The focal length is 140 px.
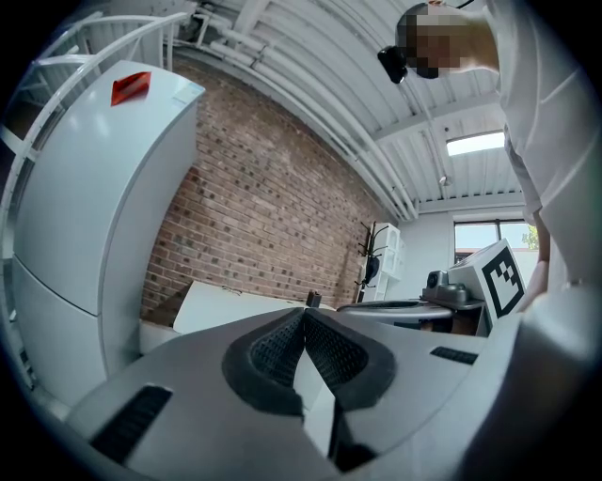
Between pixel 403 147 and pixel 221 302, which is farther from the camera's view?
pixel 403 147

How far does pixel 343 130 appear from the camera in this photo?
1299 millimetres

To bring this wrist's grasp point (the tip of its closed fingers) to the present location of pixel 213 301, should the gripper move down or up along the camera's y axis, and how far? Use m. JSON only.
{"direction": "down", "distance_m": 0.269}

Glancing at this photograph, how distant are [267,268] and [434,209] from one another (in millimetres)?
3335

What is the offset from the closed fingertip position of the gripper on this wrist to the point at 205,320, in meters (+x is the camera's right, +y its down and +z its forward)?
(-0.375, 0.255, 0.318)

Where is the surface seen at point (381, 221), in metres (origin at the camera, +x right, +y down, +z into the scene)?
(1.398, -0.319, 2.346)

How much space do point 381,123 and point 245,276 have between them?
2.33 meters

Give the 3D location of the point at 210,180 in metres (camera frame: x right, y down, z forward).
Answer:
(-0.652, -0.410, 0.853)

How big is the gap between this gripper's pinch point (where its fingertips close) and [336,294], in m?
1.66

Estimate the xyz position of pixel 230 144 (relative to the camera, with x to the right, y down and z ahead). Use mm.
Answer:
(-564, -742, 917)

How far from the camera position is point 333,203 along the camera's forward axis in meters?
1.58

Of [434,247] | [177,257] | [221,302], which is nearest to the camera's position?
[221,302]

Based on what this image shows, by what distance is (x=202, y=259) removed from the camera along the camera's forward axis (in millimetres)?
832

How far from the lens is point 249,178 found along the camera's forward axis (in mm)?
1022

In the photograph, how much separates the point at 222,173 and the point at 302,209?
746 millimetres

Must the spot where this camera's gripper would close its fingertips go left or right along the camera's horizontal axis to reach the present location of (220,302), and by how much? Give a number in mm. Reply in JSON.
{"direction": "left", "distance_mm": 447}

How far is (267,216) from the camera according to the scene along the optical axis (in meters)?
1.12

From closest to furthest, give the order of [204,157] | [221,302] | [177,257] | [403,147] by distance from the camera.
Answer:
[221,302]
[177,257]
[204,157]
[403,147]

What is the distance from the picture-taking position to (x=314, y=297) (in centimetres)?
116.4

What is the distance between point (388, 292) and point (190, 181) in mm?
3170

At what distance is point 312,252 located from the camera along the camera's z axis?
1394 mm

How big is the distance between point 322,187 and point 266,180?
634 millimetres

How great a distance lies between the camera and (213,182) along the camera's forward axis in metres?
0.86

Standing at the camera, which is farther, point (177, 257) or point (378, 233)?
point (378, 233)

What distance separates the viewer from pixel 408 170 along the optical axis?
1.97m

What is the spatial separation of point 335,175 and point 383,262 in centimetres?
122.9

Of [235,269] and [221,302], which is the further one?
[235,269]
